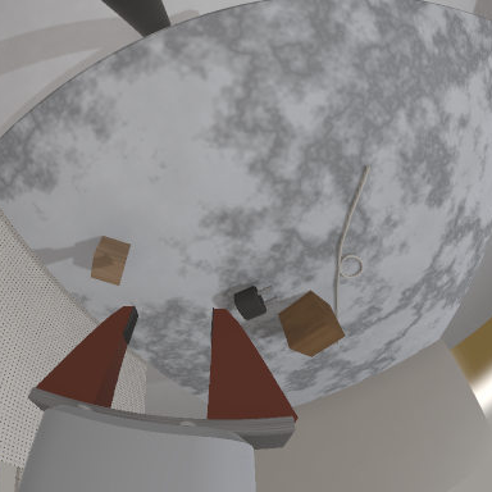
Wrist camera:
Operator: Align with the cube at (310, 324): left or right?
Robot: Right.
Operator: Based on this wrist cam shot, is the cube at (109, 260) left of where the TCP is now? Return a boolean.
Robot: True
Operator: Which way is the plug from the fingertips, left or right, and how far?
Robot: 5.0 cm to the right.
Operator: What is the fingertip distance to the spot at pixel (182, 195)?
Robot: 9.4 cm.
Operator: For the fingers to point straight at the spot at pixel (481, 113), how much horizontal and vertical travel is needed?
Robot: 31.7 cm to the right, then 14.6 cm up.
